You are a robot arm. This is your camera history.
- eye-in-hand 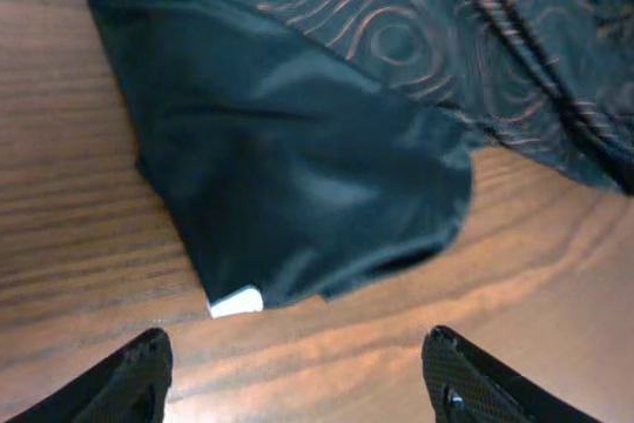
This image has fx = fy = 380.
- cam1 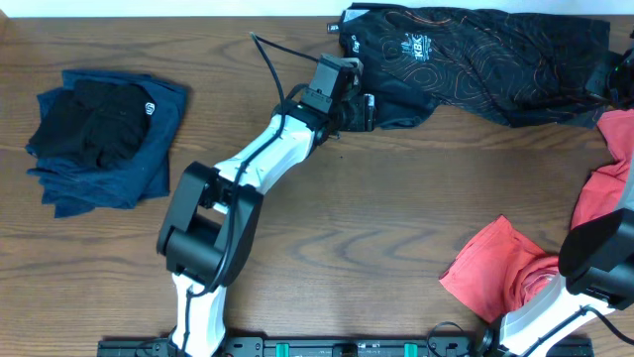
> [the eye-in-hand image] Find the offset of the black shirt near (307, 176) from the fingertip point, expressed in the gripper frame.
right: 0.2 inches, up: 0.2 inches, forward: 4.1 inches
